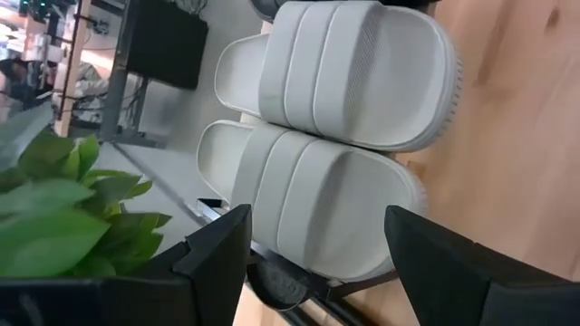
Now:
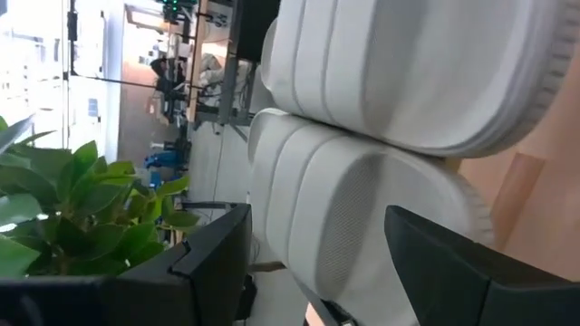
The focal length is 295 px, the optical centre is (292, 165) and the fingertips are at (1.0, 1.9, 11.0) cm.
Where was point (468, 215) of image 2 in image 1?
[418, 197]
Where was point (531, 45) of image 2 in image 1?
[446, 84]
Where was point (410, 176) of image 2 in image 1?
[374, 167]
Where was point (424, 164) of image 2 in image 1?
[384, 157]
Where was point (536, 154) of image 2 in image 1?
[421, 161]
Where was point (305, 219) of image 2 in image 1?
[295, 205]
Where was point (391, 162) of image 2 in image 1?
[356, 157]
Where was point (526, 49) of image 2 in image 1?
[444, 86]
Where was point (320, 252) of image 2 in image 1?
[309, 230]
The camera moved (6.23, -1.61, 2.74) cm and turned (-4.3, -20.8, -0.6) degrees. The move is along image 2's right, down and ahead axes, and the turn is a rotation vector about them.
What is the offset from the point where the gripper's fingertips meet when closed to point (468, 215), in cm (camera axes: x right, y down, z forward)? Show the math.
Match in image 1: (418, 197)
Lens distortion: small
With the camera's turn undone = (418, 197) rotated by (4.3, 20.8, 0.6) degrees = (574, 183)
Disparity in x = 574 - 468 = 106 px
Pixels from centre = 574 - 292 = 282 px
Depth = (focal length × move right - pixels from centre × move ahead) / disparity = (295 × 6.23 - 282 × 2.74) / 106 = (1837.85 - 772.68) / 106 = 1065.17 / 106 = 10.0 cm
Right of the camera = (x - centre x) × depth / focal length = (468 - 292) × 10.0 / 295 = 6.0 cm
Down from the camera = (y - centre y) × depth / focal length = (215 - 165) × 10.0 / 295 = 1.7 cm
Offset = (right, down, depth) - fingertips = (6.0, 1.7, 10.0) - (1.0, 1.9, 11.0) = (5.0, -0.2, -1.0) cm
Would the fingertips close on that exact spot? no
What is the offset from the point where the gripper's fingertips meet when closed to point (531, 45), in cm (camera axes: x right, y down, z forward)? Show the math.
Match in image 1: (446, 84)
Lens distortion: small
With the camera's turn undone = (446, 84) rotated by (4.3, 20.8, 0.6) degrees = (634, 30)
Disparity in x = 634 - 531 = 103 px
Pixels from centre = 634 - 292 = 342 px
Depth = (focal length × move right - pixels from centre × move ahead) / disparity = (295 × 6.23 - 342 × 2.74) / 103 = (1837.85 - 937.08) / 103 = 900.77 / 103 = 8.7 cm
Right of the camera = (x - centre x) × depth / focal length = (531 - 292) × 8.7 / 295 = 7.0 cm
Down from the camera = (y - centre y) × depth / focal length = (45 - 165) × 8.7 / 295 = -3.5 cm
Offset = (right, down, depth) - fingertips = (7.0, -3.5, 8.7) - (1.0, 1.9, 11.0) = (6.0, -5.4, -2.3) cm
Would the fingertips close on that exact spot? no
